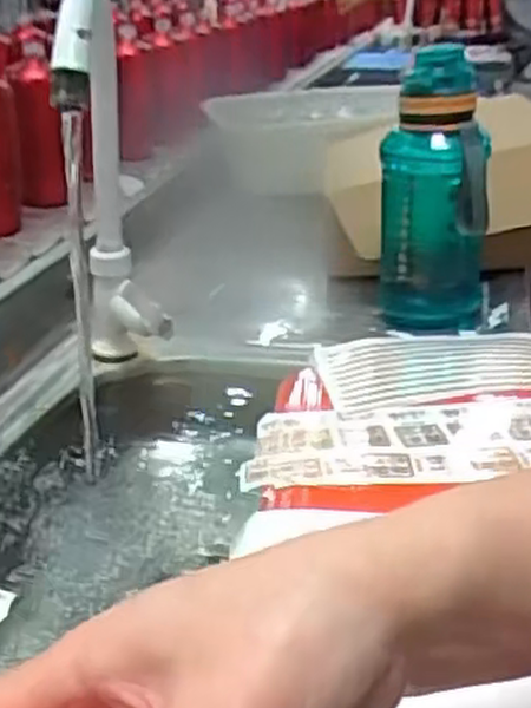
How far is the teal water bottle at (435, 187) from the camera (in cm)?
84.4
